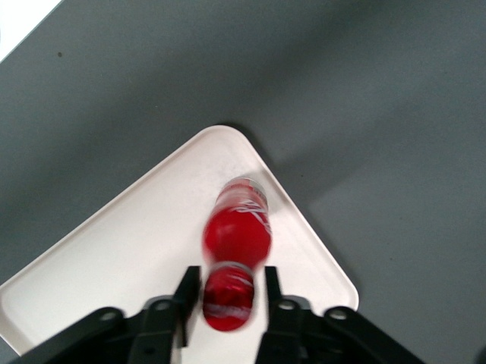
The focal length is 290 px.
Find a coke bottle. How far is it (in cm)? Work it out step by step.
Pixel: (237, 235)
Opposite edges: (203, 254), (267, 254)
Size in the image = 267 − 203 = 64 px
Physical size ≈ 4.1 cm
Distance = focal length × physical size / size in the image = 290 × 4.1 / 64 = 18.6 cm
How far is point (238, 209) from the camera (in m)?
0.203
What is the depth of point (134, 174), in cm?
31.1
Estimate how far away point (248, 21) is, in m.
0.280
